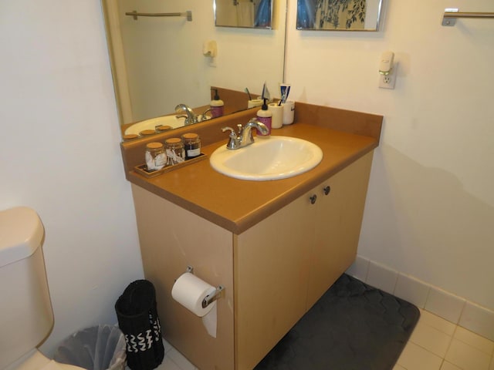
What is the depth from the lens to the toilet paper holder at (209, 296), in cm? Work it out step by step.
Edges: (186, 269), (222, 293)
Actual size across the view ~ 13.7 cm
Size in the image = sqrt((222 - 186)**2 + (293 - 269)**2) = 43 px
Focal length ~ 340 px
Depth = focal length * actual size / size in the image = 340 * 13.7 / 43 = 108.3 cm
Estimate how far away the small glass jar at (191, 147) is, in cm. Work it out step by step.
Edges: (190, 132), (190, 158)
Actual size across the view ~ 10.1 cm
Size in the image = 158 - 132 = 26 px
Depth = focal length * actual size / size in the image = 340 * 10.1 / 26 = 132.1 cm
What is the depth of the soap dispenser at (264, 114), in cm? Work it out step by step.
Edges: (265, 98), (257, 135)
Actual size across the view ~ 17.8 cm
Size in the image = sqrt((265 - 257)**2 + (135 - 98)**2) = 38 px
Depth = focal length * actual size / size in the image = 340 * 17.8 / 38 = 159.3 cm
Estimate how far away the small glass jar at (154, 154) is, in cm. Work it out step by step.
Edges: (155, 142), (155, 170)
Actual size across the view ~ 10.4 cm
Size in the image = 170 - 142 = 28 px
Depth = focal length * actual size / size in the image = 340 * 10.4 / 28 = 126.3 cm
